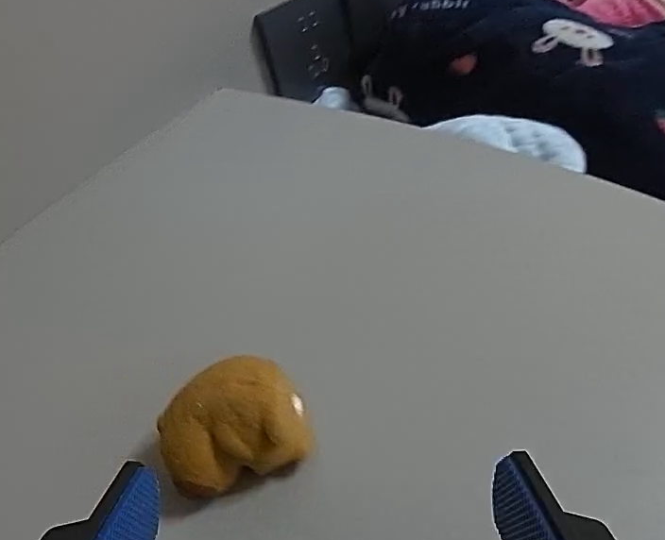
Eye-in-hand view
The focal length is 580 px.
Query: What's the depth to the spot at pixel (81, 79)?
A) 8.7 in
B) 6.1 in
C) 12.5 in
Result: C
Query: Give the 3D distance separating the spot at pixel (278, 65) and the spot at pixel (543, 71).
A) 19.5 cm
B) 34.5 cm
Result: A
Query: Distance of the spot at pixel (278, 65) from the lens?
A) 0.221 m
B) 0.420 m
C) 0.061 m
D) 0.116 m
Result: B
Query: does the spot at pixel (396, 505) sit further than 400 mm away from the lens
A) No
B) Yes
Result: A
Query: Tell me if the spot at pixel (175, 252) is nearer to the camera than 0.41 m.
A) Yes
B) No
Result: A
